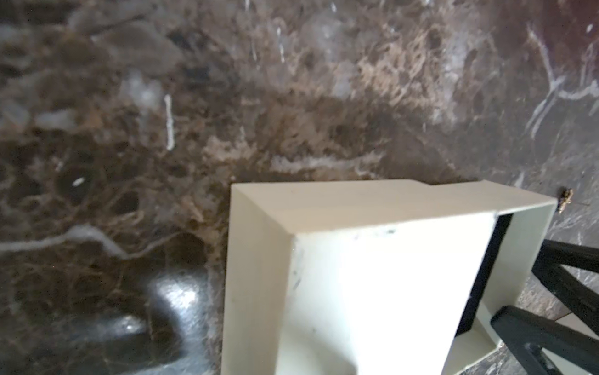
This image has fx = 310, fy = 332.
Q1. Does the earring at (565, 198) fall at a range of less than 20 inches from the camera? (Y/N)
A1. Y

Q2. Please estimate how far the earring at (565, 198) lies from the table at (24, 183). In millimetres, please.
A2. about 292 millimetres

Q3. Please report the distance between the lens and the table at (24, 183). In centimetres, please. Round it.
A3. about 6 centimetres

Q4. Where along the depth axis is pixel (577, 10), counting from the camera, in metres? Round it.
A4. about 0.17 metres

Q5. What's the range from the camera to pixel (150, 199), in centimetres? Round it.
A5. about 8 centimetres

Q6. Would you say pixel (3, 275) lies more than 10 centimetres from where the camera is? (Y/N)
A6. N

